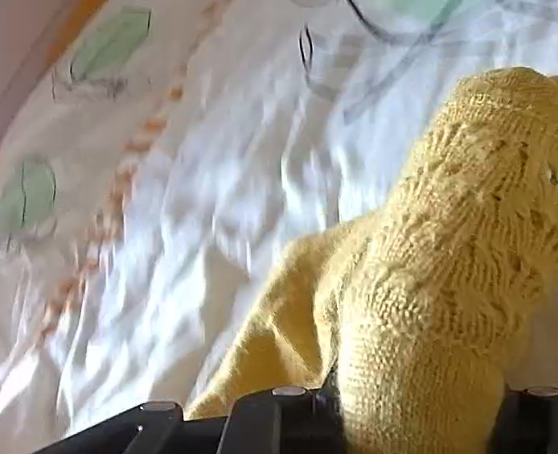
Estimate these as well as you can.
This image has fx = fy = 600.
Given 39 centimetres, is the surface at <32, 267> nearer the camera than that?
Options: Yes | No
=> No
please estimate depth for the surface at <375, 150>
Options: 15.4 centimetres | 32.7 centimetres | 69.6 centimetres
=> 32.7 centimetres
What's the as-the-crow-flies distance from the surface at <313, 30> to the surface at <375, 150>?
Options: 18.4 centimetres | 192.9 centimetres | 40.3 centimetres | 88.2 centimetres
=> 18.4 centimetres
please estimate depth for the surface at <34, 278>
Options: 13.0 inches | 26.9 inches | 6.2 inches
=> 26.9 inches
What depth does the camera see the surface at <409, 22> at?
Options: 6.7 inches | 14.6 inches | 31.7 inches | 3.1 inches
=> 14.6 inches
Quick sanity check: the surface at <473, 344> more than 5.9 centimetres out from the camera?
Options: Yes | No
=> Yes
